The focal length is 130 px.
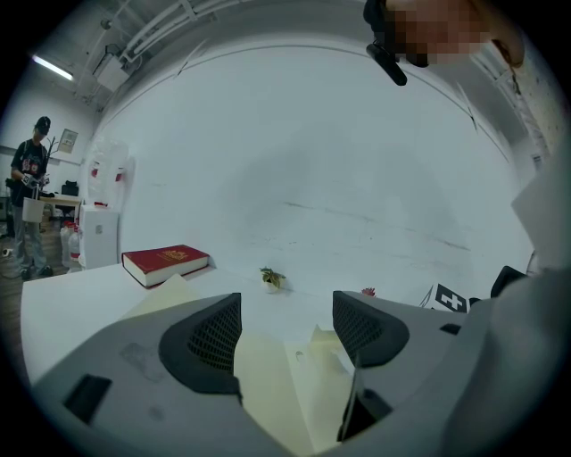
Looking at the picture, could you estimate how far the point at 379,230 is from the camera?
429mm

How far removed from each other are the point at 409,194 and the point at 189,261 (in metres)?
0.85

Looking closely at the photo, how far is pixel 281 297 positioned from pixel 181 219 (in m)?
0.54

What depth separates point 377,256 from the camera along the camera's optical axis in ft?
1.41

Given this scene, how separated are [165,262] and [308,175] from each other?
21.62 inches

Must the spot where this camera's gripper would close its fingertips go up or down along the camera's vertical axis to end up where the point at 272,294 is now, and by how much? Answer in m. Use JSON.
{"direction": "down", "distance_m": 0.166}

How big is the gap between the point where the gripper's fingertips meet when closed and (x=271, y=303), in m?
0.31

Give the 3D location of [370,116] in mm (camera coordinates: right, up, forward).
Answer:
(355, 476, 422)

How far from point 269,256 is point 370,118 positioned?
706 mm

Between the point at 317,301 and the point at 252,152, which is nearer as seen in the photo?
the point at 317,301

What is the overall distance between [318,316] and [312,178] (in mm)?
444

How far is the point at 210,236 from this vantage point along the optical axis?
1.628 ft

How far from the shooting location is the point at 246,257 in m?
0.48

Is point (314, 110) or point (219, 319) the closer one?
point (219, 319)

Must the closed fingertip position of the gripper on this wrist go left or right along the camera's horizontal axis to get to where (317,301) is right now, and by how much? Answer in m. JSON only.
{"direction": "right", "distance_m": 0.094}

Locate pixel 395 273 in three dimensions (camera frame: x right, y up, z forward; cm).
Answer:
(41.6, -17.8, 42.2)

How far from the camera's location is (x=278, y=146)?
1.524 ft

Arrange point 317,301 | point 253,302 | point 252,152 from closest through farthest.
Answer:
1. point 253,302
2. point 317,301
3. point 252,152

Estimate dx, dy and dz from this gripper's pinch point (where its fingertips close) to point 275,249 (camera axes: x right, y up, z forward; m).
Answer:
(-0.051, -0.024, 0.359)

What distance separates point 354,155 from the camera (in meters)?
0.43

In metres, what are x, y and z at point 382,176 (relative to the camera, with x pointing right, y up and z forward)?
(0.354, 0.192, 0.425)

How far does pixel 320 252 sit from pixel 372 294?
0.761 ft

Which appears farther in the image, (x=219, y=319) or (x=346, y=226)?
(x=346, y=226)

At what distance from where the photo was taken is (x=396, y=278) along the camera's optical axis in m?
0.42

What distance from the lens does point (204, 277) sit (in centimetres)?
40.1

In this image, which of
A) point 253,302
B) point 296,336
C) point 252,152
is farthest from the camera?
point 252,152

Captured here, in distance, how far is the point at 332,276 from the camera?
44.9 cm
